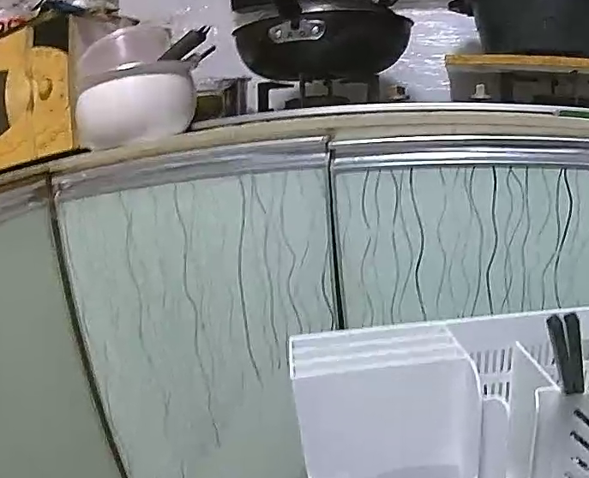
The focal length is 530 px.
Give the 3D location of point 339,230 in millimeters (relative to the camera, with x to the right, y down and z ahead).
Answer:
(57, -10, 672)

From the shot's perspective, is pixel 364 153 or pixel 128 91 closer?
pixel 364 153

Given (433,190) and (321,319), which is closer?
(433,190)

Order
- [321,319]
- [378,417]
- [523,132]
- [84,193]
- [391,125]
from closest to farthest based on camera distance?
[378,417]
[523,132]
[391,125]
[321,319]
[84,193]

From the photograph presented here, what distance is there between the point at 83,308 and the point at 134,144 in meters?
0.275

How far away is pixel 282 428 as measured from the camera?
76.6 cm

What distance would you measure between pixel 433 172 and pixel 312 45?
1.122 ft

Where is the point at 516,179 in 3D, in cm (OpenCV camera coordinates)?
(26.0, -7.9, 59.5)

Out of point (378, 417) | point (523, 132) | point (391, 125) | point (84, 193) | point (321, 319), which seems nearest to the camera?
point (378, 417)

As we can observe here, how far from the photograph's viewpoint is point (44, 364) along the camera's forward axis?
2.445 feet

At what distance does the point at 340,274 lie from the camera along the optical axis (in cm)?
68.3

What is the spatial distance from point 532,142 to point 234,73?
850mm

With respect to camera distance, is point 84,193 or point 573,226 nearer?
point 573,226

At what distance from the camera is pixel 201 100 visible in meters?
0.912

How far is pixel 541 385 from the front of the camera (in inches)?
11.74

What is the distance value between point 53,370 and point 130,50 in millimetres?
486

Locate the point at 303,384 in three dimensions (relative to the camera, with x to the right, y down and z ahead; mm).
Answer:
(4, 81, 288)

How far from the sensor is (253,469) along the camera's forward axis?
0.802 metres

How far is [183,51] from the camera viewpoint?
2.392 feet

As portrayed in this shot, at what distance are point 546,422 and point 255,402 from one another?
0.551 m

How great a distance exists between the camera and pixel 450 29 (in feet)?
3.627

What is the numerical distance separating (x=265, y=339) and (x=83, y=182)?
369 mm

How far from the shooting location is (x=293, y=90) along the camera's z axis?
3.201 feet
